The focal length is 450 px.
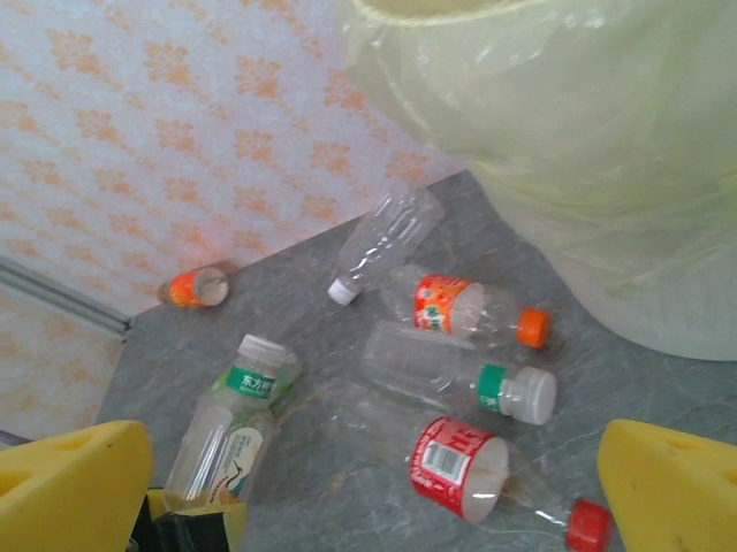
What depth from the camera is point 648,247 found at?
0.537 feet

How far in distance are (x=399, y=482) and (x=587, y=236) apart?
0.298m

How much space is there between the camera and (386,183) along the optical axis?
22.85 inches

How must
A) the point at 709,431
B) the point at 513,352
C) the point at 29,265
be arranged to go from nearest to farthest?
the point at 709,431 < the point at 513,352 < the point at 29,265

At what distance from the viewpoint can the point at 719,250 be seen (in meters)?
0.161

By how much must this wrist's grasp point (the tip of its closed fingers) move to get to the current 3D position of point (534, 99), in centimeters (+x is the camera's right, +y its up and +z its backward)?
(4.7, 8.6, -3.8)

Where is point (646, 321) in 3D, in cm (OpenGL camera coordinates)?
(17.1, -3.1, -28.0)

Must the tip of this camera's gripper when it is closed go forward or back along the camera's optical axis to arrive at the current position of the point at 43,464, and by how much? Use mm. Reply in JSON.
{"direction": "back", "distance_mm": 23}

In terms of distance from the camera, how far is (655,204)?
149 millimetres

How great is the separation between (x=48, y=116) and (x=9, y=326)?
0.449m

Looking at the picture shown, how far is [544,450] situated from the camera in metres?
0.338

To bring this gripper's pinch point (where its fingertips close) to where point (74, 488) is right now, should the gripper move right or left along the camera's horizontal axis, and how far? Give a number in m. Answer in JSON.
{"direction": "left", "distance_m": 0.048}

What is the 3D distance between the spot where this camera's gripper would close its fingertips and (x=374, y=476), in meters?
0.349

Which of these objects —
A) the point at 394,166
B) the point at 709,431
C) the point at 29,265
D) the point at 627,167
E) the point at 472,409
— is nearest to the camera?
the point at 627,167

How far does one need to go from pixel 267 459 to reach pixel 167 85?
1.387ft

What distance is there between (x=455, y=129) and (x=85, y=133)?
0.550m

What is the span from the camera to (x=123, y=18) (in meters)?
0.430

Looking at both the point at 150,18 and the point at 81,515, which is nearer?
the point at 81,515

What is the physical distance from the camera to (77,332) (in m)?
0.867

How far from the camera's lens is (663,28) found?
0.105 metres

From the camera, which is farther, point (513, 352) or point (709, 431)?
point (513, 352)

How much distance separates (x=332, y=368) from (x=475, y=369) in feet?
0.652

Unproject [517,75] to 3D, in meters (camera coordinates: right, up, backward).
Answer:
(0.041, 0.056, -0.127)

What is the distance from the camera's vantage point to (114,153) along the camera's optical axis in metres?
0.569

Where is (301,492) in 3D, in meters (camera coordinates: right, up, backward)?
(-0.072, -0.219, -0.444)

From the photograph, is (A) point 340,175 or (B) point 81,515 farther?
(A) point 340,175
